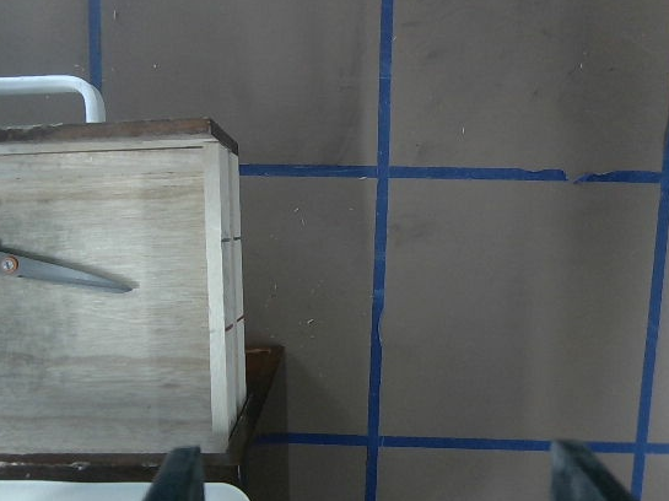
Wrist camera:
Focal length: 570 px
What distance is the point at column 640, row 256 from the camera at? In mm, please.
488 mm

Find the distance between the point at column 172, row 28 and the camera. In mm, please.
472 mm

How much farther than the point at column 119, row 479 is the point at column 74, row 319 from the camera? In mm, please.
83 mm

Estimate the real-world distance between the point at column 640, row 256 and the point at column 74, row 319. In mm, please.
449 mm

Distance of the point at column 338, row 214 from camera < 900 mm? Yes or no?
yes

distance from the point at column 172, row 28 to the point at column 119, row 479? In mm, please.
352 mm

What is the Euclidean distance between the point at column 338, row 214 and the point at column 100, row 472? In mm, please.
273 mm

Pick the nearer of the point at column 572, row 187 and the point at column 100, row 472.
the point at column 100, row 472

